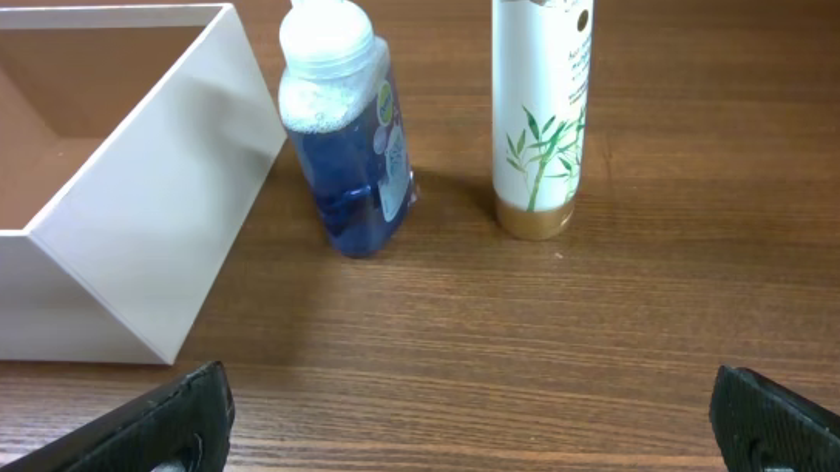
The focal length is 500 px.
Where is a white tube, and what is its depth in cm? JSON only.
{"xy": [542, 84], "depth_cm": 22.1}
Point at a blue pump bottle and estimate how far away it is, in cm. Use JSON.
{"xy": [346, 130], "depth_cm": 23.4}
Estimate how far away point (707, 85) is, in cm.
40.1
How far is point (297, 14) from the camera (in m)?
0.21
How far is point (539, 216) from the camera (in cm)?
28.1
